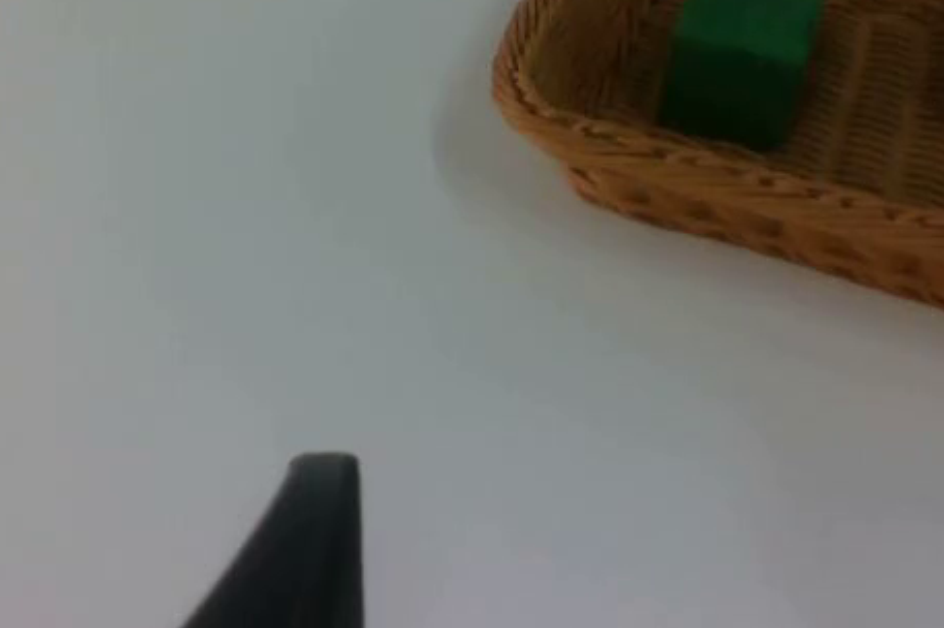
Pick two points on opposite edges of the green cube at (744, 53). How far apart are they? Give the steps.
Actual size ≈ 4.7 cm
Opposite edges: (673, 37), (804, 68)
Apparent size = √((804 - 673)² + (68 - 37)²) = 135 px
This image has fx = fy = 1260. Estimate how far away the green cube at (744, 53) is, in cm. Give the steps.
Distance from the camera = focal length × actual size / apparent size = 1260 × 4.7 / 135 = 43.9 cm
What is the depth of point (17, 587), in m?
0.407
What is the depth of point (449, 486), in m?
0.423
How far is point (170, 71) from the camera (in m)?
0.553
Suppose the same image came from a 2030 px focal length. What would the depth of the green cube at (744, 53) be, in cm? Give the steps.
Distance from the camera = focal length × actual size / apparent size = 2030 × 4.7 / 135 = 70.7 cm
